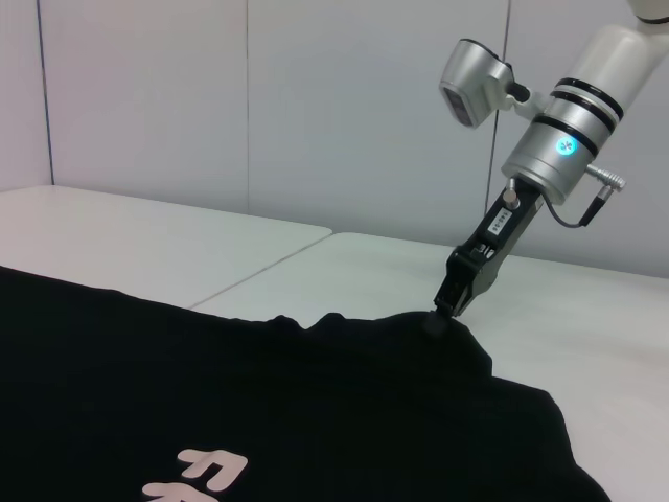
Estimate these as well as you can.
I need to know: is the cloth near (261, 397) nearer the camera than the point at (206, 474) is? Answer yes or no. no
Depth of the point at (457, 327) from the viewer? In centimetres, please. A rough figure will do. 53 centimeters
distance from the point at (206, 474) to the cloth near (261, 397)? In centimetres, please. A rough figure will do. 9 centimeters
